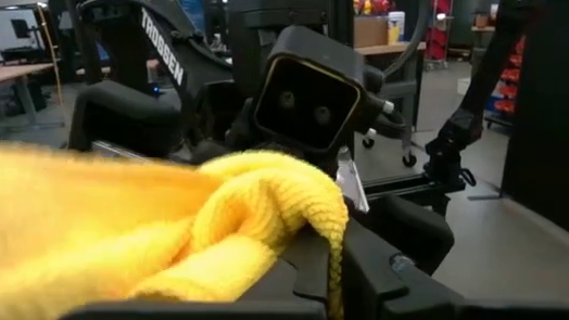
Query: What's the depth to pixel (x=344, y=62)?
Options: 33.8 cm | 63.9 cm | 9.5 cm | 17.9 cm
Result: 17.9 cm
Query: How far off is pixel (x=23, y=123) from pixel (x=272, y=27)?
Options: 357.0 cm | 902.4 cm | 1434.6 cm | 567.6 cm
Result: 567.6 cm
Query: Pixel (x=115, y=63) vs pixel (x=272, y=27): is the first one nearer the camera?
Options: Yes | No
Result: No
